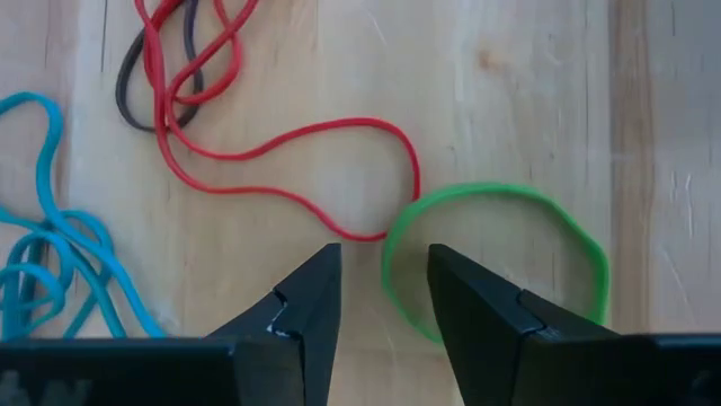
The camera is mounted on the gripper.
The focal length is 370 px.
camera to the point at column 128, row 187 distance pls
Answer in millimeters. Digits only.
125
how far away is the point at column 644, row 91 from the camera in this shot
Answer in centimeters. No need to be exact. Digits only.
10
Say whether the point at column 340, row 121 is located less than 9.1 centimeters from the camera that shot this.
No.
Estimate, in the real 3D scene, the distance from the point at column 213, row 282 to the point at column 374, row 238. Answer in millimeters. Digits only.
55
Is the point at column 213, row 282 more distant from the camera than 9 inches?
No.
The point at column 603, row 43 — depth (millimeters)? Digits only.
105
